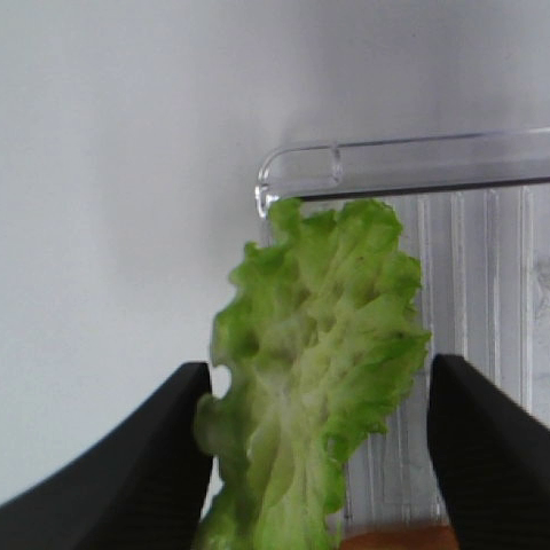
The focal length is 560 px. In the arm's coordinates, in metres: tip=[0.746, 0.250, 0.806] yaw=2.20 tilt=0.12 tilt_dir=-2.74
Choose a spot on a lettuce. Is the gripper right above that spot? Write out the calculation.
Lettuce: at (320, 340)
Going straight down, the gripper lands at: (311, 349)
Gap right in the image ≈ 0.002 m
Gap up in the image ≈ -0.002 m
Image right, in the arm's axes = (cos(yaw), sin(yaw)) = (cos(2.20), sin(2.20)) = (-0.589, 0.808)
Image up, in the arm's axes = (-sin(yaw), cos(yaw)) = (-0.808, -0.589)
Move = gap right * image right + gap up * image up = 0.002 * (-0.589, 0.808) + (-0.002) * (-0.808, -0.589) = (0.000, 0.003) m
Goal = tip + move = (0.746, 0.250) + (0.000, 0.003) = (0.746, 0.253) m
Length of the move = sqrt(0.000^2 + 0.003^2) = 0.003 m
Lined up (within 0.02 m)? 0.003 < 0.02, so yes
